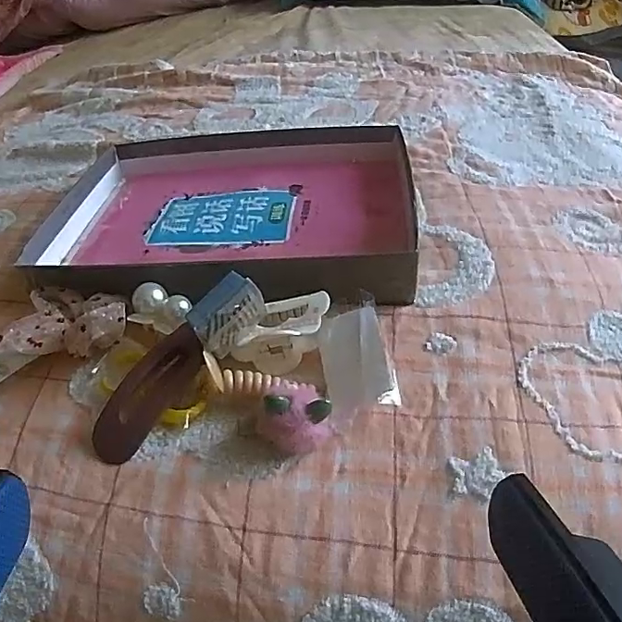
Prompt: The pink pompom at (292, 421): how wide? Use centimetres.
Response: 3.8 centimetres

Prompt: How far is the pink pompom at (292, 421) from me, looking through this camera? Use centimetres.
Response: 29.3 centimetres

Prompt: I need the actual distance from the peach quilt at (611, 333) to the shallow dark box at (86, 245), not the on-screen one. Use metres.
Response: 0.431 metres

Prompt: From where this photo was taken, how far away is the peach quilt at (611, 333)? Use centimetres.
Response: 33.0 centimetres

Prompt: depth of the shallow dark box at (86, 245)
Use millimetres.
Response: 492 millimetres

